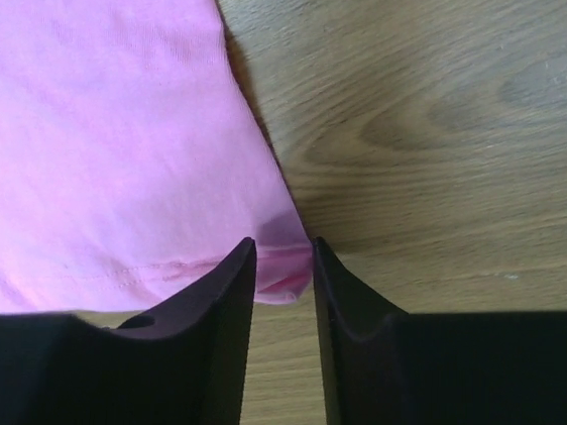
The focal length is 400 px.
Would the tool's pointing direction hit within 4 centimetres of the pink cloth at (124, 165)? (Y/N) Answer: N
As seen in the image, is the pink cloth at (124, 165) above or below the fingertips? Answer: above
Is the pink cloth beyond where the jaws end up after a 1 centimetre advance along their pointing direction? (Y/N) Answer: Y
